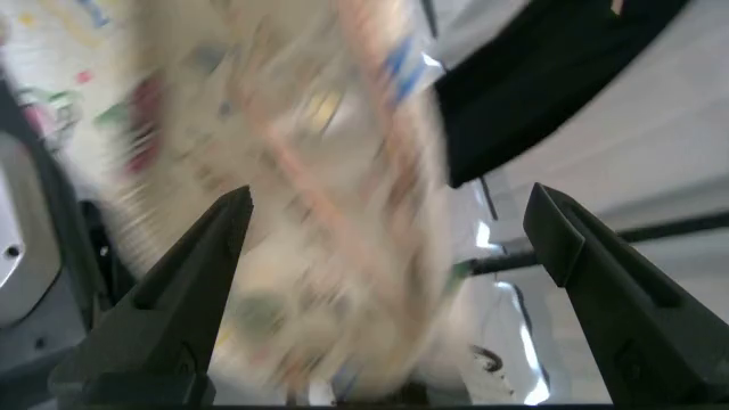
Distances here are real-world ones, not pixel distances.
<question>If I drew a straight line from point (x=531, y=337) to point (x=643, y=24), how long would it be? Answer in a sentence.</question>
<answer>The straight-line distance between point (x=531, y=337) and point (x=643, y=24) is 129 cm.</answer>
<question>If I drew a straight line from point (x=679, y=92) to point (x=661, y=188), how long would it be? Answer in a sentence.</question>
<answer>The straight-line distance between point (x=679, y=92) and point (x=661, y=188) is 25 cm.</answer>
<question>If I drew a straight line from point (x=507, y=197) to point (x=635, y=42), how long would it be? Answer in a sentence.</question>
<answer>The straight-line distance between point (x=507, y=197) and point (x=635, y=42) is 112 cm.</answer>
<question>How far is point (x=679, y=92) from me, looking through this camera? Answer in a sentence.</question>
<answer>Seen from the camera, point (x=679, y=92) lies at a depth of 93 cm.</answer>
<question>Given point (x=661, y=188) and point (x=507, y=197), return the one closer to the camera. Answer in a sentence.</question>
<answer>From the camera's viewpoint, the closer of point (x=661, y=188) and point (x=507, y=197) is point (x=661, y=188).</answer>
